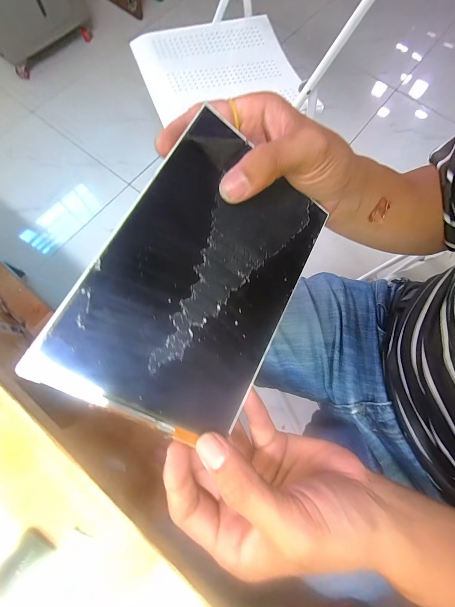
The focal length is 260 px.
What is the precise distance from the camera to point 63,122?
104.7cm

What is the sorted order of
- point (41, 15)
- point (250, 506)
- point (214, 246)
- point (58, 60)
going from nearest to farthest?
point (250, 506) → point (214, 246) → point (41, 15) → point (58, 60)

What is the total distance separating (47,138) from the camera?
102.7 centimetres

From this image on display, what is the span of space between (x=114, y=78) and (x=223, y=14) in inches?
25.96

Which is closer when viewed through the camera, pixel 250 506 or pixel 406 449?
pixel 250 506

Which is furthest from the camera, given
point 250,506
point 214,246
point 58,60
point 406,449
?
point 58,60

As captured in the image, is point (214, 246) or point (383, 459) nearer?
point (214, 246)

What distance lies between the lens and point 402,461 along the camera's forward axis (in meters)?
0.315

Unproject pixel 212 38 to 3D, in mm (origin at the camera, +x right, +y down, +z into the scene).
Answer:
(-40, -687, 679)

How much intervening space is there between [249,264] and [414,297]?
30.4cm

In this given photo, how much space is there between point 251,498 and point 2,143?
1.408 meters

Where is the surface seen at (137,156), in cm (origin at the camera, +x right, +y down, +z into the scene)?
(-36.7, -60.0, 106.6)

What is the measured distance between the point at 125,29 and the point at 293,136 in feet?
5.146

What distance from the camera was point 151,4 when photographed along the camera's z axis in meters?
1.191

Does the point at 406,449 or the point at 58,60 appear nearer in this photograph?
the point at 406,449

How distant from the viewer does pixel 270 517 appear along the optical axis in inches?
4.89

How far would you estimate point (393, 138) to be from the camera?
110.4 centimetres

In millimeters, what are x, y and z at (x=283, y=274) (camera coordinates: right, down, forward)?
(38, -20, 179)

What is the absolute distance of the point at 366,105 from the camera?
1.520m

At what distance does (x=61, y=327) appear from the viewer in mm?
126

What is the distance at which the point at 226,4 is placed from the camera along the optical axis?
674mm

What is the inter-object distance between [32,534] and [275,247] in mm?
249

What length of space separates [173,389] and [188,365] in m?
0.015
